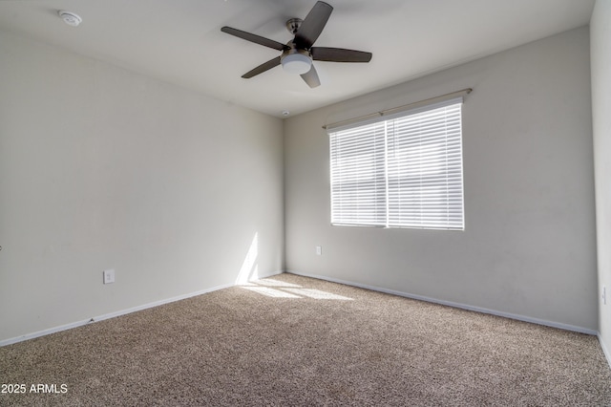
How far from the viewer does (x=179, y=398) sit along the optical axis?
1629mm

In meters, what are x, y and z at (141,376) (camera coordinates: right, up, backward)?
(-1.01, -1.06, -1.84)

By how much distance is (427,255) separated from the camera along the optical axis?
10.7 ft

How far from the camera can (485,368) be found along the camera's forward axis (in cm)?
190

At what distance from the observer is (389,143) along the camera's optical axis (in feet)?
11.7

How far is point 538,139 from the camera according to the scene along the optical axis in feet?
8.50

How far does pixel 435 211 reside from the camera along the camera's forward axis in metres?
3.21

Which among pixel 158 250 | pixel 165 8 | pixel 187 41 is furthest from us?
pixel 158 250

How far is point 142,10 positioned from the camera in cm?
213

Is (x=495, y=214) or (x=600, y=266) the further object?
(x=495, y=214)

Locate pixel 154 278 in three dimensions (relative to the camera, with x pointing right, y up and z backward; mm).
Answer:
(-1620, -802, -3215)

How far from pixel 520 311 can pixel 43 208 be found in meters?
4.22

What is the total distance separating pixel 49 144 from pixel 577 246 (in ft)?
14.6

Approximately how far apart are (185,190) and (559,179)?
3.67 metres

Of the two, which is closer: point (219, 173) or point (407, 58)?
point (407, 58)

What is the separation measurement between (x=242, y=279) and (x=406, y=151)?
8.79 feet

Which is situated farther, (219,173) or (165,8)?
(219,173)

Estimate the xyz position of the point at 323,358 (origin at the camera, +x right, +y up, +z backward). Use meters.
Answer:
(0.12, -1.05, -2.04)

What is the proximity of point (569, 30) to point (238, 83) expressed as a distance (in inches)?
120

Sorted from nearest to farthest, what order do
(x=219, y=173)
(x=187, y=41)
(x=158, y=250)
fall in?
(x=187, y=41), (x=158, y=250), (x=219, y=173)

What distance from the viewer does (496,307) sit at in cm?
281

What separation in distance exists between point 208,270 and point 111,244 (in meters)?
1.16

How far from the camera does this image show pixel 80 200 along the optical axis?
8.88 ft
